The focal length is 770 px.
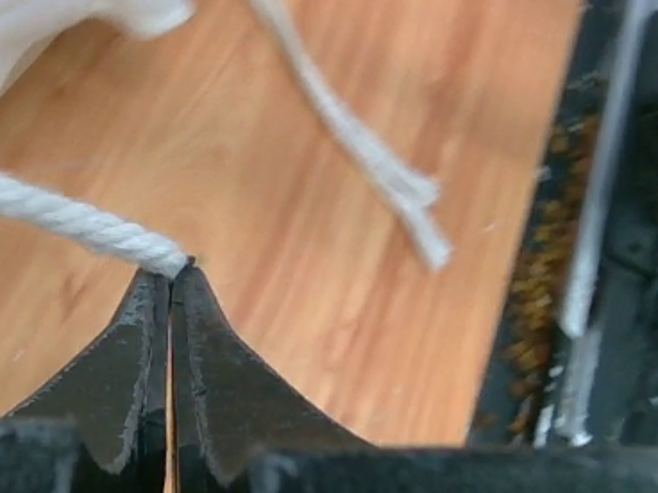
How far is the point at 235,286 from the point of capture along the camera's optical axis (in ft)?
1.264

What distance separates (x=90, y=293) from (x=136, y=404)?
11.44 inches

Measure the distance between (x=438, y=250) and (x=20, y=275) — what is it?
0.715ft

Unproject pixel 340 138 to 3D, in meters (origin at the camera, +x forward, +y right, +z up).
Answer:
(0.434, 0.004, 0.060)

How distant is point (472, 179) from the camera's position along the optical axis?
461 millimetres

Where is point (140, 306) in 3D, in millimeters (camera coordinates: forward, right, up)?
(114, -29, -9)

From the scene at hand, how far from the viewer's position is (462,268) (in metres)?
0.438

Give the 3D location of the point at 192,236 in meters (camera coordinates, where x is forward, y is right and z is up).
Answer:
(0.385, -0.070, 0.005)

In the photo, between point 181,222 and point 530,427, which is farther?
point 530,427

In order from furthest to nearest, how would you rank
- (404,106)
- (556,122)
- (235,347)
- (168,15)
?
(556,122)
(404,106)
(168,15)
(235,347)

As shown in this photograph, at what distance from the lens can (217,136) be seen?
409mm

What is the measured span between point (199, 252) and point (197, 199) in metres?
0.029

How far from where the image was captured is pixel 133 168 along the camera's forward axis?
386mm

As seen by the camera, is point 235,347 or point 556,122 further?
point 556,122

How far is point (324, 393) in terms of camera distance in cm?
38.4

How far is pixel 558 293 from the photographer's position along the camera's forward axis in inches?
18.26

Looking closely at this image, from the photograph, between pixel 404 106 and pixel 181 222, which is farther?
pixel 404 106

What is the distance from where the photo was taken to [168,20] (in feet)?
0.945

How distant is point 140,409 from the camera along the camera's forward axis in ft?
0.263

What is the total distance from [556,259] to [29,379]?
30.1 centimetres

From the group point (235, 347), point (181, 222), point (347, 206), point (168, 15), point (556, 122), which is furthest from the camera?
point (556, 122)

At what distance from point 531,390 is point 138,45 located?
0.920 ft

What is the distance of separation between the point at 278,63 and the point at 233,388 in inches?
14.70
